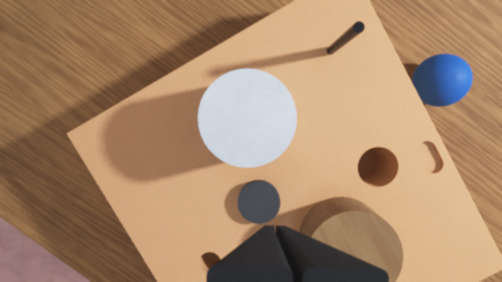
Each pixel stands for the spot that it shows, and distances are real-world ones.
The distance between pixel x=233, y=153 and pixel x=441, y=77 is 17 cm.
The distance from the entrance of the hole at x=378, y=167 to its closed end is 3 cm.
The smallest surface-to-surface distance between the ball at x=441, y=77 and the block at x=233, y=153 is 2 cm.
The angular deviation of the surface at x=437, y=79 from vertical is 53°.
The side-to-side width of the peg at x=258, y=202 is 3 cm.
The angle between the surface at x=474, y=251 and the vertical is 90°.
